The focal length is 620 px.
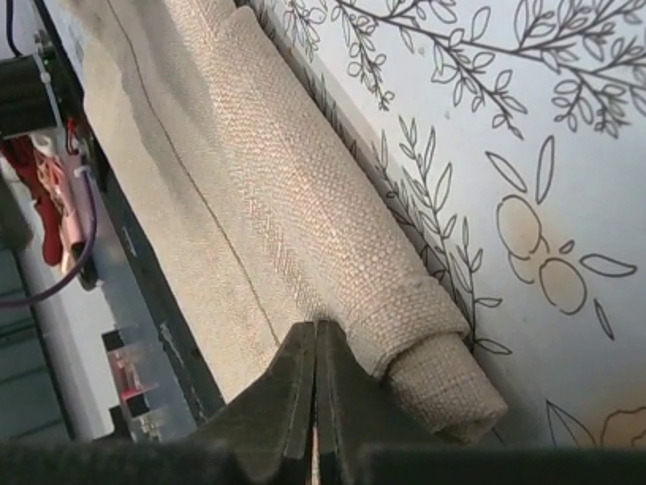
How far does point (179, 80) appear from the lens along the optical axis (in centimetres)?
18.6

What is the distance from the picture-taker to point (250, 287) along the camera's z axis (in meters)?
0.178

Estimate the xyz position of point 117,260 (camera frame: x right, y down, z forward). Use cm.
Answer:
(-19.7, 1.8, 59.7)

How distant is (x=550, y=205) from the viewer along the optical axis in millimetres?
84

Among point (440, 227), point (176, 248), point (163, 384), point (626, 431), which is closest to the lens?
point (626, 431)

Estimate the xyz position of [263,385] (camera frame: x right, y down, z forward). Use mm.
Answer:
(-10, 23, 100)

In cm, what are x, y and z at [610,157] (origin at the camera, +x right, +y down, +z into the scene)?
(3.4, -1.0, 7.3)

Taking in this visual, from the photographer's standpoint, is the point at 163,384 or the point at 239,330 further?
the point at 163,384

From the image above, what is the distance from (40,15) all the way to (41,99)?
8.4cm

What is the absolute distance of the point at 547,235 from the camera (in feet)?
0.282

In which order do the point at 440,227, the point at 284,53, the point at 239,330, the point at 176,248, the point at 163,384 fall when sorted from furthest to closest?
the point at 163,384
the point at 176,248
the point at 239,330
the point at 284,53
the point at 440,227

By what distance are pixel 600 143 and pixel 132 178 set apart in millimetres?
236

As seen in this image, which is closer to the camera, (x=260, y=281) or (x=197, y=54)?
(x=197, y=54)

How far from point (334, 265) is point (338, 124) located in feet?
0.112

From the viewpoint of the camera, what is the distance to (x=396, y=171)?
0.115m

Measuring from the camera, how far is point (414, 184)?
0.365 ft

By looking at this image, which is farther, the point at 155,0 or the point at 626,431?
the point at 155,0

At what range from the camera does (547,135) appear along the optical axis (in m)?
0.081

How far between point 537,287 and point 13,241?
5.19 inches

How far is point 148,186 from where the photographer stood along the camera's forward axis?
10.11 inches

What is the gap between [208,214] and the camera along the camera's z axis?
0.198 m

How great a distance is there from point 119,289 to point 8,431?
1887mm

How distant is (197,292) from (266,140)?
0.402 feet
